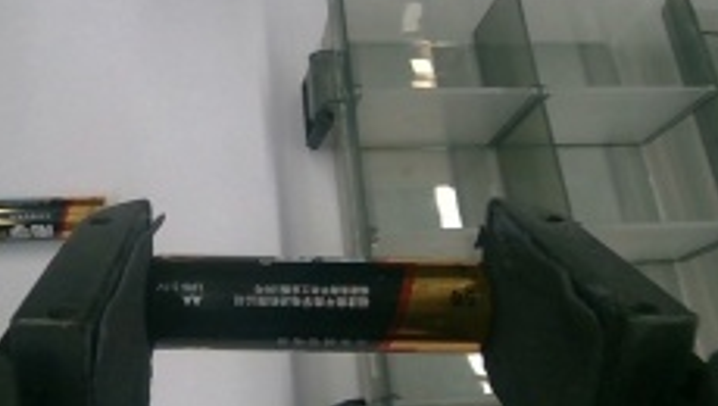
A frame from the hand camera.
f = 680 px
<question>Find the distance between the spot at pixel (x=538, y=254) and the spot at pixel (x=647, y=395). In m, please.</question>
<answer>0.018 m</answer>
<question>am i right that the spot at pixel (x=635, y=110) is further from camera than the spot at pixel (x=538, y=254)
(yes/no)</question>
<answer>Yes</answer>
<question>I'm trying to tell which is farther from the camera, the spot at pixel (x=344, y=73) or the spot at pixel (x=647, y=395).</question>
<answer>The spot at pixel (x=344, y=73)</answer>
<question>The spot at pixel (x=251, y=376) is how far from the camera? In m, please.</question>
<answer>0.221 m</answer>
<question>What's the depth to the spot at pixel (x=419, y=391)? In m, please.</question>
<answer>0.232 m</answer>
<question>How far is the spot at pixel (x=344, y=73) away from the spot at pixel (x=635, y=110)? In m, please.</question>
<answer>0.108 m</answer>
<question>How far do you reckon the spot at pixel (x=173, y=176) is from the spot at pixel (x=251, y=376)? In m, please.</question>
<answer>0.076 m</answer>
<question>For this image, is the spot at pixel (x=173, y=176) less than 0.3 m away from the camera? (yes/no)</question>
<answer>Yes</answer>
